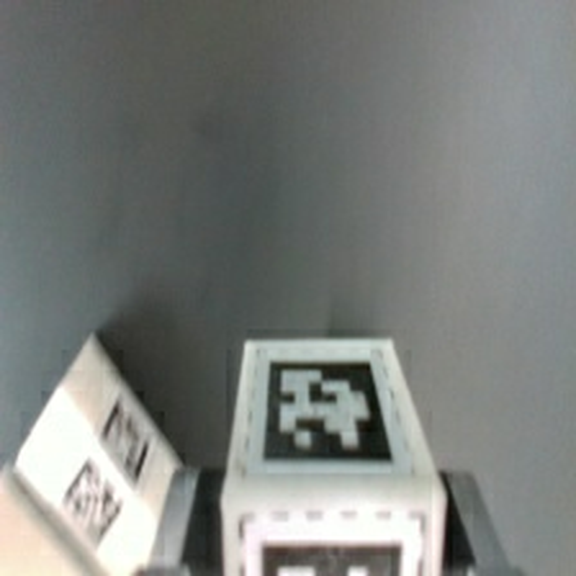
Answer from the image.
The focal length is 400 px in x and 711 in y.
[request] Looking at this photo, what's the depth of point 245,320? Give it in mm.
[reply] 197 mm
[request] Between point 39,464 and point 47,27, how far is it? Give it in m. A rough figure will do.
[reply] 0.10 m
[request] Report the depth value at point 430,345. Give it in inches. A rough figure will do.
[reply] 8 in
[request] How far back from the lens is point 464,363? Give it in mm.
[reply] 209 mm
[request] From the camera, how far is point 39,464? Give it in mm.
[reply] 170 mm
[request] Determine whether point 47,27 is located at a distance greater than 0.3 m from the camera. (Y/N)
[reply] N
